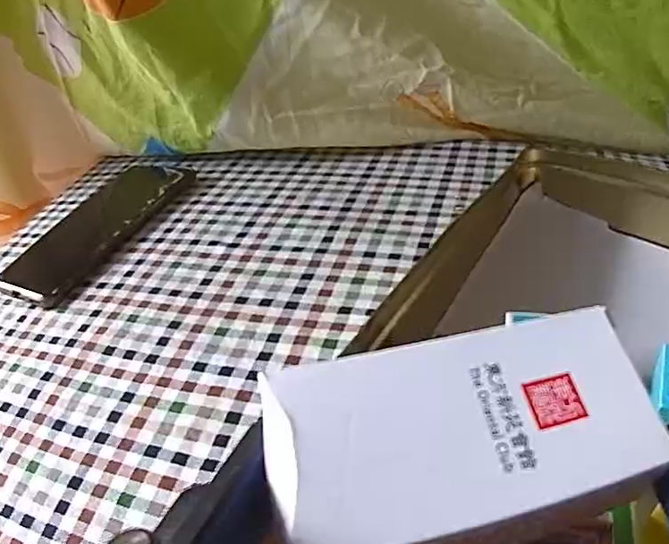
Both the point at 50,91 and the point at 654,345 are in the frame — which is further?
the point at 50,91

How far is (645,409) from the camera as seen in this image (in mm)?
91

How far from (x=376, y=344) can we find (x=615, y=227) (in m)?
0.17

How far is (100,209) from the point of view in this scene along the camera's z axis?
1.211 ft

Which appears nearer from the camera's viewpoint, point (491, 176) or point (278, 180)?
point (491, 176)

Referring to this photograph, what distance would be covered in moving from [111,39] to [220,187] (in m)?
0.15

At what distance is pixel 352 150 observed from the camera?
0.42 metres

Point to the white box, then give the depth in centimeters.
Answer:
(468, 437), 9.4 centimeters

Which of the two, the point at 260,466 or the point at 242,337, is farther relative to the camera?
the point at 242,337

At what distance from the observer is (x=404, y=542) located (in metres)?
0.08

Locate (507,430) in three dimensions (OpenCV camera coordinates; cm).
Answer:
(3.1, 2.9, 9.4)

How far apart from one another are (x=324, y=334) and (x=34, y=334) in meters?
0.17

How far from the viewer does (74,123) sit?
1.444 feet

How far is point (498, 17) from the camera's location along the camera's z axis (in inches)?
12.92

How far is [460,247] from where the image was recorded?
23.9 cm

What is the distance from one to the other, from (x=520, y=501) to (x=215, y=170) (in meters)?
0.37

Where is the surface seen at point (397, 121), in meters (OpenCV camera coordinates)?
(0.044, -0.112, 0.394)

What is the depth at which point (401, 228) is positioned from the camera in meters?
0.32
